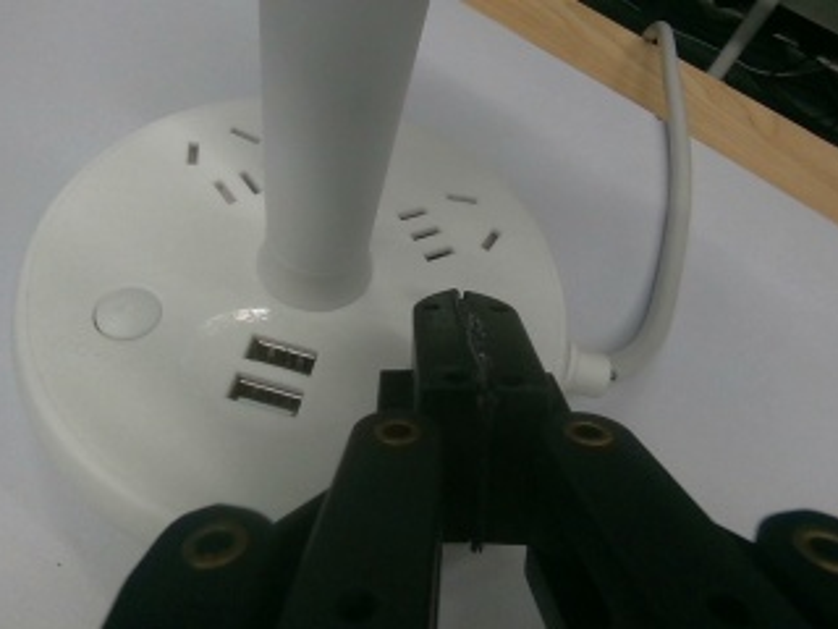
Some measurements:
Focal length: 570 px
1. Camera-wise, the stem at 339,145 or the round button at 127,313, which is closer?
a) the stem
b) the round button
a
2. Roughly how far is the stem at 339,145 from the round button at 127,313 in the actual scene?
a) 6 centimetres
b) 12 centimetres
a
